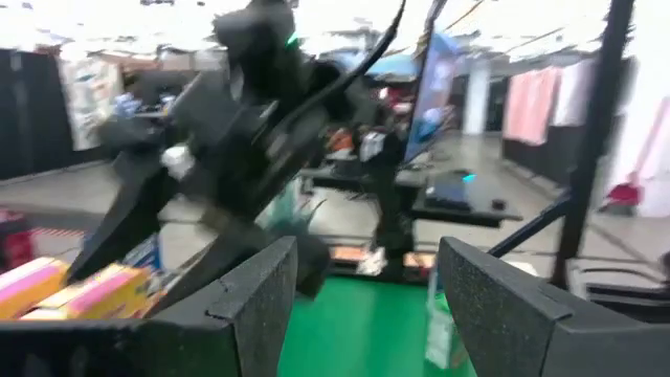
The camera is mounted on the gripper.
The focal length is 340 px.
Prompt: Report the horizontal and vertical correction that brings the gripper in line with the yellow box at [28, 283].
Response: left by 26.4 cm; down by 10.9 cm

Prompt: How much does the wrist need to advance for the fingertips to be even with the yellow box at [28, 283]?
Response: about 13.6 cm

